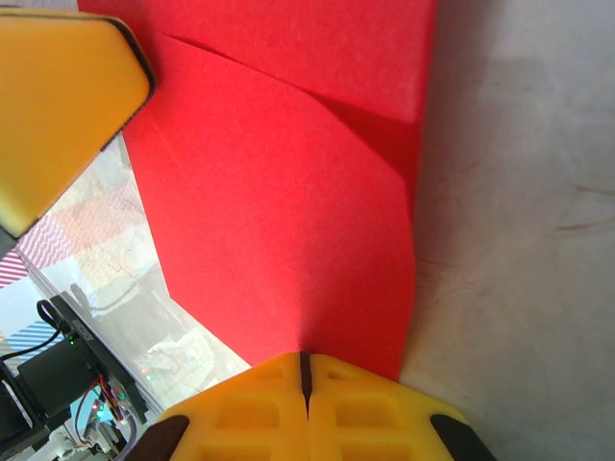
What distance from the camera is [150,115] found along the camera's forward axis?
90 millimetres

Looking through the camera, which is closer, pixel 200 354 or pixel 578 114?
pixel 578 114

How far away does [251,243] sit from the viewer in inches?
3.32

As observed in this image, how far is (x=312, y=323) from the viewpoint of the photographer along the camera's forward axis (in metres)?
0.082

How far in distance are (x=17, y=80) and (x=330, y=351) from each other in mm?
77

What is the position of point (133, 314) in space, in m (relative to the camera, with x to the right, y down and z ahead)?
(-0.096, 0.047, 0.212)

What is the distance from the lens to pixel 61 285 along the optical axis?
39.7 centimetres

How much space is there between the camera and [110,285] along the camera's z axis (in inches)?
8.70

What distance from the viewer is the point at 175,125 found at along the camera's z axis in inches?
3.29

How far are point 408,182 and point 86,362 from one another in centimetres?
43.2

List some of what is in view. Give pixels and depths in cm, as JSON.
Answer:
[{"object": "paper", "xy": [287, 211], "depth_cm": 7.0}]

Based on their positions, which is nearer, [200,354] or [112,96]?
[112,96]

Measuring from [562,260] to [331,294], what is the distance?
3.9 centimetres

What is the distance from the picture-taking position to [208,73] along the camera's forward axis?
6.8 cm

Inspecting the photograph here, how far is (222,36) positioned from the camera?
2.42 inches

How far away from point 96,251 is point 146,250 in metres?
0.079

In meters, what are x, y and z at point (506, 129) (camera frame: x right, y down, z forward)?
(0.022, -0.011, 0.041)
